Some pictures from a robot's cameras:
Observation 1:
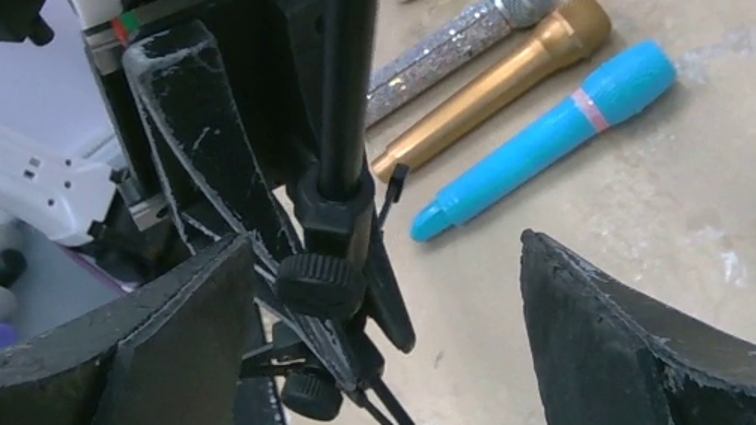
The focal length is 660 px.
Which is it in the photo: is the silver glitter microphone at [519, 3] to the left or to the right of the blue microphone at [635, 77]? left
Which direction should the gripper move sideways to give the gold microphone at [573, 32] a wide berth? left
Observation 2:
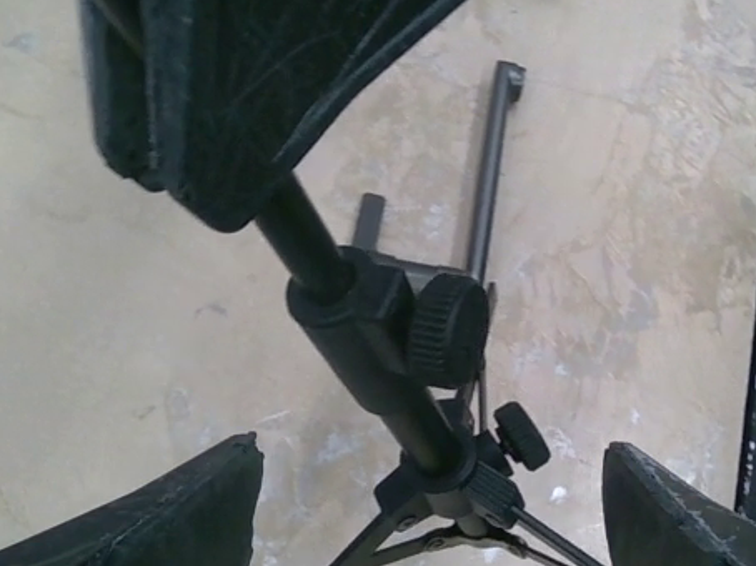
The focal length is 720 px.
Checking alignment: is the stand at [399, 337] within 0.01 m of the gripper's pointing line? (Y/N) N
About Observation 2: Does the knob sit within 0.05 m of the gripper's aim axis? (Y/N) Y
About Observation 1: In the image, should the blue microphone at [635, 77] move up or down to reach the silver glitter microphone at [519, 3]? up
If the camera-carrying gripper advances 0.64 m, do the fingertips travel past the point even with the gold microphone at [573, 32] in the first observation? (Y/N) Y
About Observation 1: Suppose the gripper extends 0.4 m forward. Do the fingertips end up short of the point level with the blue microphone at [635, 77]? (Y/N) N
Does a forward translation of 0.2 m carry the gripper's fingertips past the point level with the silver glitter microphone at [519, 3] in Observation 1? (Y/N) N
